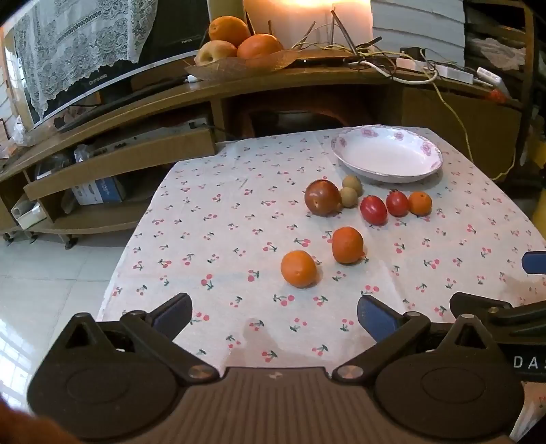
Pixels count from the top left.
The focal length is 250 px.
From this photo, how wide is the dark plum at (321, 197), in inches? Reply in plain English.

Side to side, the width of the dark plum at (321, 197) is about 1.7 in.

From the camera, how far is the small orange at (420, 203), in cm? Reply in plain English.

The camera is separated from the small orange at (420, 203) by 27.2 cm.

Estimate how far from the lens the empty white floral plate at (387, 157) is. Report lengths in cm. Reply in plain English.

The empty white floral plate at (387, 157) is at a depth of 38.2 cm.

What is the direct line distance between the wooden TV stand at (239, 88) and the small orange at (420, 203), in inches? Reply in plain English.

Taking depth into account, the wooden TV stand at (239, 88) and the small orange at (420, 203) are 14.5 in apart.

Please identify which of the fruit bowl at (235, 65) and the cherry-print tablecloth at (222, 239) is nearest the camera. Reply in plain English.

In the depth comparison of the fruit bowl at (235, 65) and the cherry-print tablecloth at (222, 239), the closer one is the cherry-print tablecloth.

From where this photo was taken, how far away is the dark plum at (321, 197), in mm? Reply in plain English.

The depth of the dark plum at (321, 197) is 291 mm.

